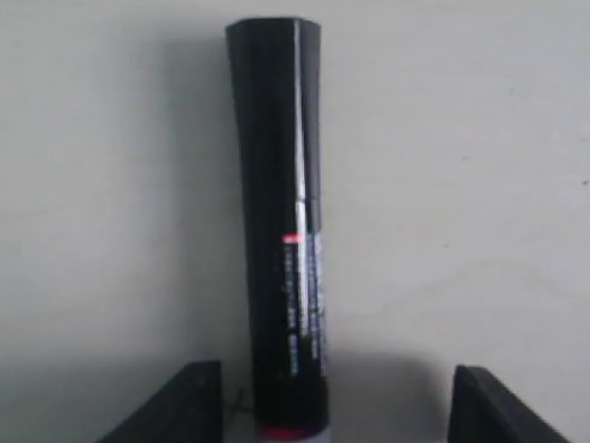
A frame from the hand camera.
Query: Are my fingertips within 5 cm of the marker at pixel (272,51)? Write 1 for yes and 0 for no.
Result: 0
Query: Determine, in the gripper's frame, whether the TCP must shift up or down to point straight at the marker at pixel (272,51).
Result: up
